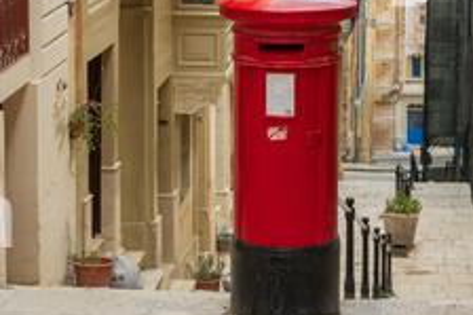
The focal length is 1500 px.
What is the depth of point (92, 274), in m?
13.094
